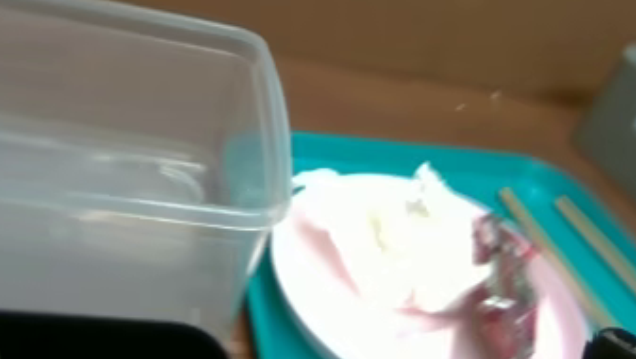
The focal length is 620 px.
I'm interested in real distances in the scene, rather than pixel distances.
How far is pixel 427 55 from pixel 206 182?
0.352 m

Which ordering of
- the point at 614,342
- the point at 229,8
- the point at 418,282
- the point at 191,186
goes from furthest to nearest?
the point at 229,8
the point at 191,186
the point at 418,282
the point at 614,342

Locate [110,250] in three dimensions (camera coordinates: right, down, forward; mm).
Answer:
(-77, 26, 224)

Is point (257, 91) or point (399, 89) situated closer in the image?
point (257, 91)

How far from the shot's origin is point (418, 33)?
0.638 meters

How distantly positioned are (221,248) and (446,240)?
169 millimetres

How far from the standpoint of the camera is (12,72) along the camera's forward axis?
1.164 feet

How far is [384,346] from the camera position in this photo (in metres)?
0.325

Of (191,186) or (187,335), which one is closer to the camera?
(187,335)

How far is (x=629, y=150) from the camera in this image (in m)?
0.581

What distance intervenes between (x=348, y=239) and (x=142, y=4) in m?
0.351

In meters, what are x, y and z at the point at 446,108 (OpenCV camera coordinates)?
(0.129, -0.072, 0.624)

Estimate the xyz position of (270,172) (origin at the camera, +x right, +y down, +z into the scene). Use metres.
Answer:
(-0.021, -0.003, 0.264)

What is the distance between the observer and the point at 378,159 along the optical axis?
1.590 feet

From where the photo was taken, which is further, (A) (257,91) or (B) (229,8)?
(B) (229,8)

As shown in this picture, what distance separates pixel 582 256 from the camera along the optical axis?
462mm

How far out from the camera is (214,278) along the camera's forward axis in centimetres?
24.5

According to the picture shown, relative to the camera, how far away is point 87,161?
382 millimetres

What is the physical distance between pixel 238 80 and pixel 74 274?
17.3 cm

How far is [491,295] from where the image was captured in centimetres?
32.0

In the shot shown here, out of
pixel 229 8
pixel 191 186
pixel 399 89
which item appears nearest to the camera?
pixel 191 186

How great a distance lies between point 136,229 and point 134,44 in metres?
0.173

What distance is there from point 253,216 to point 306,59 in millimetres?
429
